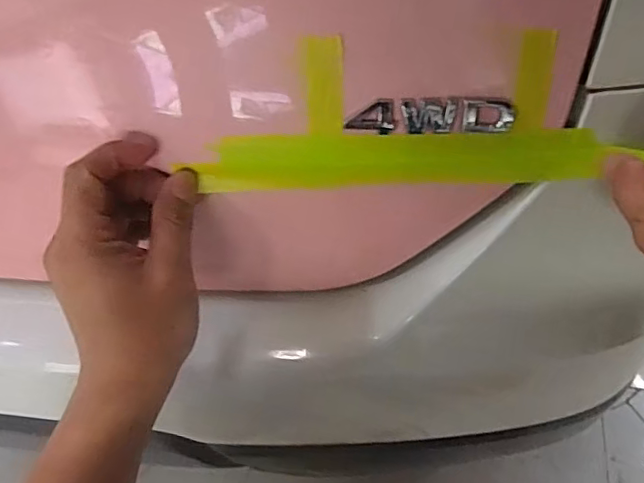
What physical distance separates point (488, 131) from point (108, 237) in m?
0.202

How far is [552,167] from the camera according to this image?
30.5 centimetres

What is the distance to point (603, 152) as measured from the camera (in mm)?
306

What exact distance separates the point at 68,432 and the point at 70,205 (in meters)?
0.117

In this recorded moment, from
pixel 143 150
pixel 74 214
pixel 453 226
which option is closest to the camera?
pixel 74 214

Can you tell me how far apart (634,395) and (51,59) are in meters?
1.253

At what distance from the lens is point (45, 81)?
1.119 m

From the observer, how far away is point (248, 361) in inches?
15.22

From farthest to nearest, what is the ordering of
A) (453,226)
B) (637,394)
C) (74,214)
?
1. (637,394)
2. (453,226)
3. (74,214)

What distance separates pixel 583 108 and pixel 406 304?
154mm

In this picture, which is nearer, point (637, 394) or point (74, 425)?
point (74, 425)

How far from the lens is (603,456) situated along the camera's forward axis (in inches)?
36.44

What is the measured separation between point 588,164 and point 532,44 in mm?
73

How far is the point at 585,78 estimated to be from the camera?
0.296 m

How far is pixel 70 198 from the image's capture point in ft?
0.893

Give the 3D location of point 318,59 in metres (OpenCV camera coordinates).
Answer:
(-0.002, -0.091, 0.283)

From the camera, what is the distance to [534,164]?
0.303 m

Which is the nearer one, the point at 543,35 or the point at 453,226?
the point at 543,35

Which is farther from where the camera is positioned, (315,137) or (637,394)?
(637,394)

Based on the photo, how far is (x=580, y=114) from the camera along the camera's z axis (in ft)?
0.988

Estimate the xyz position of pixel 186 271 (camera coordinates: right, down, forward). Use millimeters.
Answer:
(-72, 16, 297)

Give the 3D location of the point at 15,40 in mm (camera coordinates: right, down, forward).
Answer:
(-573, -375, 1062)

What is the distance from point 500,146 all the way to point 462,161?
21 mm
